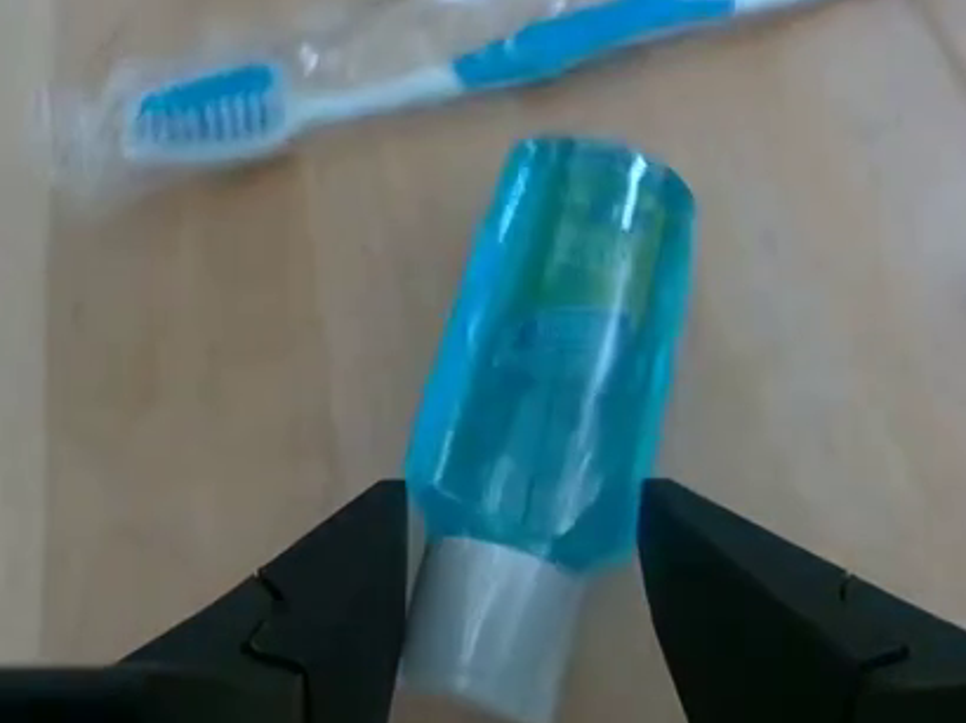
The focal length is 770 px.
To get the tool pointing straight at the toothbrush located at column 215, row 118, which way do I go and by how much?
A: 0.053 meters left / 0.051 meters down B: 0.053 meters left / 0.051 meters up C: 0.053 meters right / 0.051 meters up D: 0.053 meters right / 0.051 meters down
B
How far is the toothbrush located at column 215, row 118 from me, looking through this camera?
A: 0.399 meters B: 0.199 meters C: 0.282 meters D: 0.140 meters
D
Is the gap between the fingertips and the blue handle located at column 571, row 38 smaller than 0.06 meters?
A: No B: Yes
A
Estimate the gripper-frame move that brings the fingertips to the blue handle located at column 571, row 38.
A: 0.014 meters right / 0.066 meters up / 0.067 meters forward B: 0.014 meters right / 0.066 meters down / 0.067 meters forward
A
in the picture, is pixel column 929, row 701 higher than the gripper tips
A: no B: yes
A
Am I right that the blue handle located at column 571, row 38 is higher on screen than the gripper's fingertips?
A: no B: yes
B
